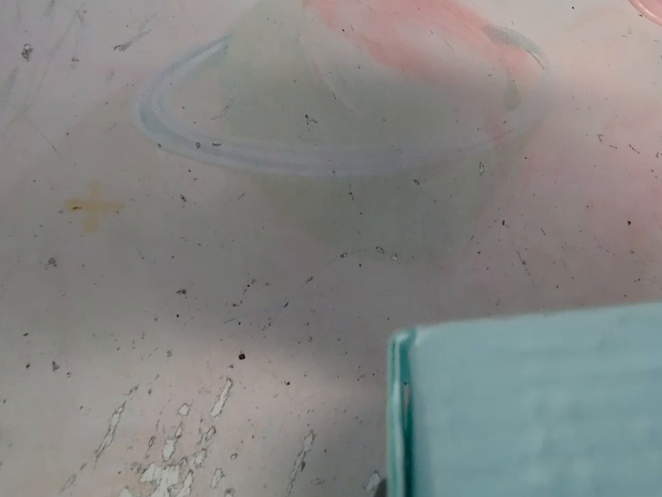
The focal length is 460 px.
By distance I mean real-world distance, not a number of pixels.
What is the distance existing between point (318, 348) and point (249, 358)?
34 mm

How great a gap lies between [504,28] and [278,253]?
0.766ft

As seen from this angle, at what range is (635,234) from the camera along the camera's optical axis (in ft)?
0.984

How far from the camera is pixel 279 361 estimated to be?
243 mm

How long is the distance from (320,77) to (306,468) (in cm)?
20.5

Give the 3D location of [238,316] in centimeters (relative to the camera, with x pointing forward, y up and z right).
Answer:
(24.6, -3.1, -4.3)

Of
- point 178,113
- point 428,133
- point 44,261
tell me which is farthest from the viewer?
point 428,133

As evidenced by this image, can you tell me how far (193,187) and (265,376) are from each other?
0.099 meters

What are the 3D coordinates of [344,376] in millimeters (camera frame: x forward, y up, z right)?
(245, -62, 9)

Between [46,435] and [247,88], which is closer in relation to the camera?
[46,435]

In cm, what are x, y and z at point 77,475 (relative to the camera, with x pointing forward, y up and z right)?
(22.0, -8.8, -10.3)

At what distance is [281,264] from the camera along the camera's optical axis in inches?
10.07

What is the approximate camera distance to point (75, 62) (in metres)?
0.269

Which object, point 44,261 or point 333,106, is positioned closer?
point 44,261

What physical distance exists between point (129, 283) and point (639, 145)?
1.154 ft

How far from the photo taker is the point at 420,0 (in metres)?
0.322

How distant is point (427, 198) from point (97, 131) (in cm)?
18.0

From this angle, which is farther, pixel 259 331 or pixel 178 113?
pixel 178 113

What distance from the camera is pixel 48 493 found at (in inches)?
8.55

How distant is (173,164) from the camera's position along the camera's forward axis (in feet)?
0.859

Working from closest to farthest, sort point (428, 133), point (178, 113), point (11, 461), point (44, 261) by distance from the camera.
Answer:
point (11, 461) < point (44, 261) < point (178, 113) < point (428, 133)

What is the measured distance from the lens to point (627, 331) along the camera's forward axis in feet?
0.202

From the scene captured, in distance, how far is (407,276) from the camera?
26.5 centimetres
